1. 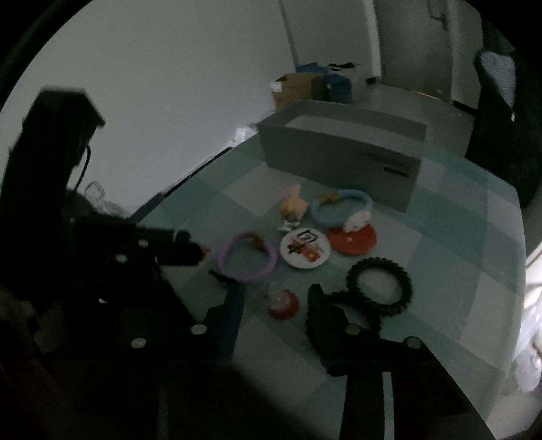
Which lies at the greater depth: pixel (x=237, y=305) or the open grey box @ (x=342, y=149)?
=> Looks like the open grey box @ (x=342, y=149).
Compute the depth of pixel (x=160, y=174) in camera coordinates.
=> That's 86.8 cm.
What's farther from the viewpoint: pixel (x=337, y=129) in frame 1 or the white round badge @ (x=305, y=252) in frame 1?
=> Pixel (x=337, y=129) in frame 1, it's more distant.
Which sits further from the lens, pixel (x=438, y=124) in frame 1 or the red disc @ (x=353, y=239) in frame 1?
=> Pixel (x=438, y=124) in frame 1 is the more distant one.
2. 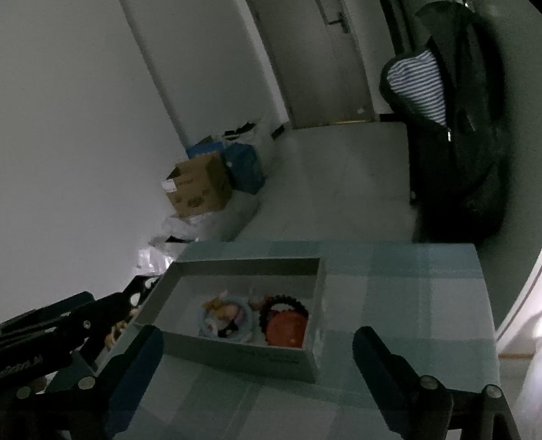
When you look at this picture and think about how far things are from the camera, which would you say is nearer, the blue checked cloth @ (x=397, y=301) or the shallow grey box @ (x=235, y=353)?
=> It looks like the shallow grey box is nearer.
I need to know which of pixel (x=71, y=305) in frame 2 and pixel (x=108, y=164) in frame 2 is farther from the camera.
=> It would be pixel (x=108, y=164) in frame 2.
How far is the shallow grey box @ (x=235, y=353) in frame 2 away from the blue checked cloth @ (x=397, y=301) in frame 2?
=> That's roughly 16.2 cm.
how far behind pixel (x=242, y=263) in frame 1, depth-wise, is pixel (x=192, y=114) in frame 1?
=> Approximately 64.7 cm.
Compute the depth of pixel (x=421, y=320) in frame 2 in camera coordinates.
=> Its depth is about 19.5 cm.
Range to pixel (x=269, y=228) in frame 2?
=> About 113.1 cm from the camera.
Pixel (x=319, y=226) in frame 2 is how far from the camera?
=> It's about 104.5 cm away.
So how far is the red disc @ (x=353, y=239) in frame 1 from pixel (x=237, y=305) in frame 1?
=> Roughly 10.7 cm in a straight line.
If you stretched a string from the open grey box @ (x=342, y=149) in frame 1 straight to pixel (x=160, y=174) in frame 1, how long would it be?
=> They're about 95.8 cm apart.
